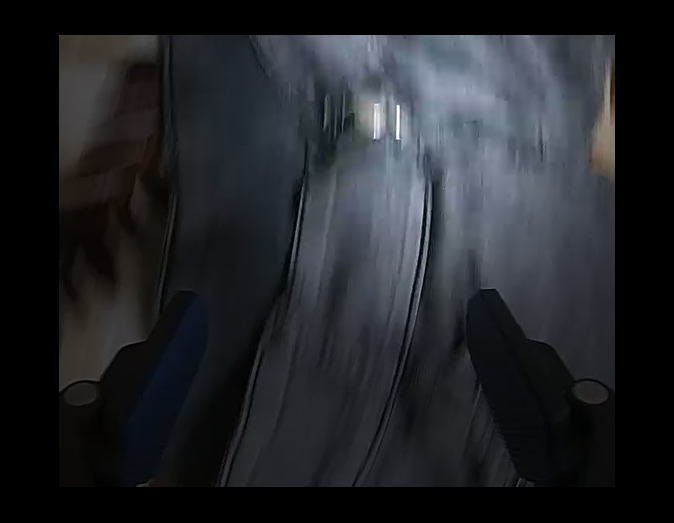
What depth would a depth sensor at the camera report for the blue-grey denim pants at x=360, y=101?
0.210 metres
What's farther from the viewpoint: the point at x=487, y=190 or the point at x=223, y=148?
the point at x=487, y=190
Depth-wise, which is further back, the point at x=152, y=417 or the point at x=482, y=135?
the point at x=482, y=135
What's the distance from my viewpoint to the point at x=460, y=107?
0.251 metres
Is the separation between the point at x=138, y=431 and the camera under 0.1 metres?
yep
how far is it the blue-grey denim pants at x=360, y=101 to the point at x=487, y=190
0.087 metres
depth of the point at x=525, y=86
0.283 metres
